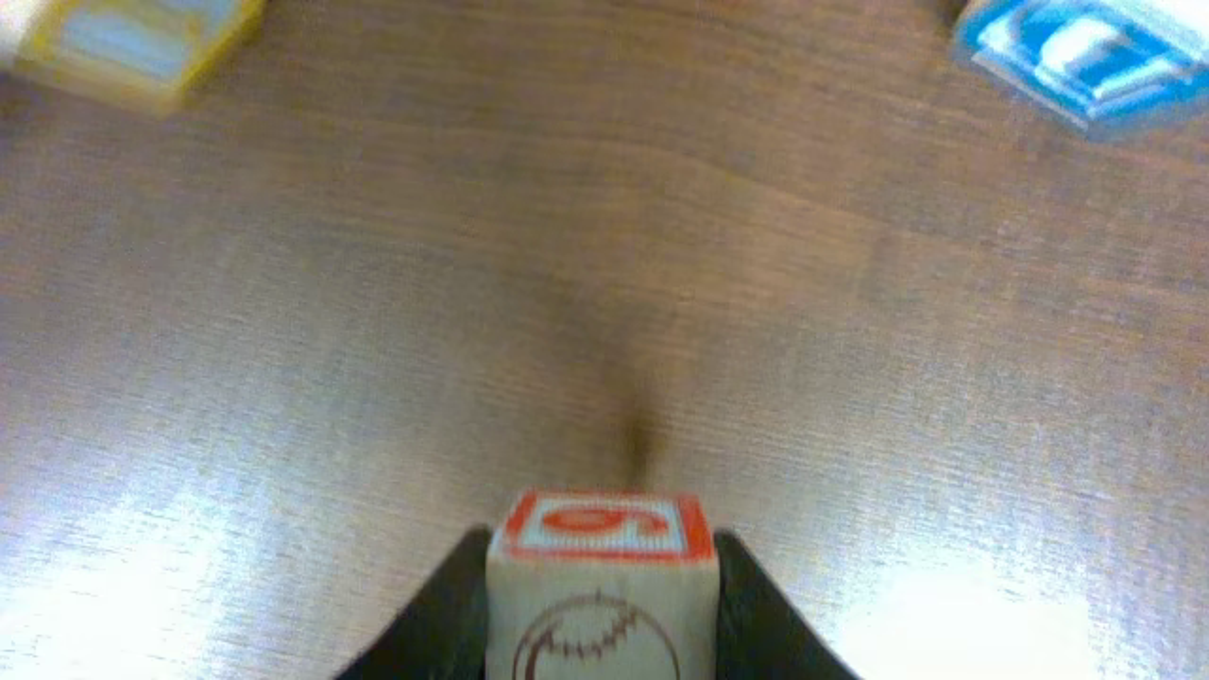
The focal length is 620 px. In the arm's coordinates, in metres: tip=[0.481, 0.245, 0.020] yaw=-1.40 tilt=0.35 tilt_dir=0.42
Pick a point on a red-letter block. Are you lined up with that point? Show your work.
Red-letter block: at (601, 560)
Going straight down, the gripper lands at: (597, 562)
Gap right in the image ≈ 0.003 m
Gap up in the image ≈ 0.010 m
Image right, in the arm's axes = (cos(yaw), sin(yaw)) = (cos(-1.40), sin(-1.40)) = (0.170, -0.985)
Image up, in the arm's axes = (-sin(yaw), cos(yaw)) = (0.985, 0.170)
Move = gap right × image right + gap up × image up = 0.003 × (0.170, -0.985) + 0.010 × (0.985, 0.170) = (0.010, -0.001) m
New position = tip + move = (0.481, 0.245) + (0.010, -0.001) = (0.491, 0.244) m
Length of the move = √(0.010² + (-0.001)²) = 0.010 m
Lined up (within 0.02 m)? 0.010 < 0.02, so yes
